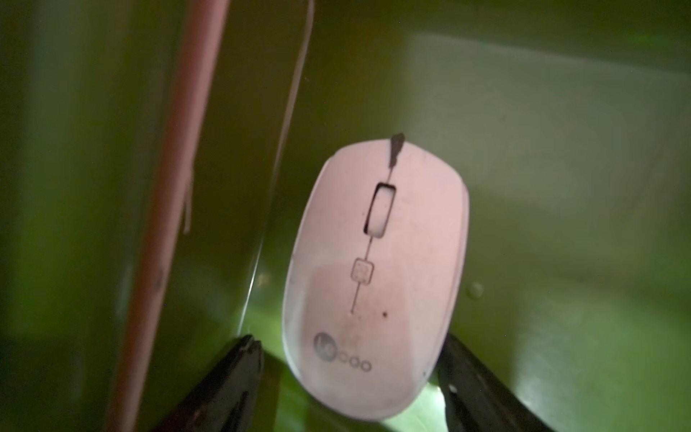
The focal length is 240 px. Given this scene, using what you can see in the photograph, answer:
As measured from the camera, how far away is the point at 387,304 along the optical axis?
0.081m

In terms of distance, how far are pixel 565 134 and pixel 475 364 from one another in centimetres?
8.8

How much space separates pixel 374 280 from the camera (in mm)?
83

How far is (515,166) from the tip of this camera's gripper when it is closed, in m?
0.099

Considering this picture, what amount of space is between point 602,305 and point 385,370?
0.303 ft

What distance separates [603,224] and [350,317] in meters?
0.104

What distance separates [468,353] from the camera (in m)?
0.081

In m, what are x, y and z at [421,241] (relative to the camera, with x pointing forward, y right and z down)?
(0.082, 0.026, 0.009)

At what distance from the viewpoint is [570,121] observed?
0.307 feet

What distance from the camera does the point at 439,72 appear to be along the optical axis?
0.108 m

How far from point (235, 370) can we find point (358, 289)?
4.7 cm

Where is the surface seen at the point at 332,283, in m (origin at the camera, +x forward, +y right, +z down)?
(0.087, -0.005, 0.023)

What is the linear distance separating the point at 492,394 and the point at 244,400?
0.081m

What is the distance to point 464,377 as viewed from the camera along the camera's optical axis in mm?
76

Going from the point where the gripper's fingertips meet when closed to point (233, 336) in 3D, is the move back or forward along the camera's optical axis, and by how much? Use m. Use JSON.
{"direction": "forward", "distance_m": 0.036}

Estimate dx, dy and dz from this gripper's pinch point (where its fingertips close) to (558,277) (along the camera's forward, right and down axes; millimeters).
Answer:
(5, 88, -25)

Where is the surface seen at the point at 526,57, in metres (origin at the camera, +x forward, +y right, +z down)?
(0.096, 0.072, -0.058)

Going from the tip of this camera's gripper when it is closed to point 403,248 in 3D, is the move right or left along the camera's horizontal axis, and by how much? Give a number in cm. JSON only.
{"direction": "right", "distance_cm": 2.0}

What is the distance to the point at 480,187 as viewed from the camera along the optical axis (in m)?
0.105

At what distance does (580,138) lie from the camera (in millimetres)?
93

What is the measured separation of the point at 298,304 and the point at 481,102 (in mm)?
107

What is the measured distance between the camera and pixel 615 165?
9.1 cm
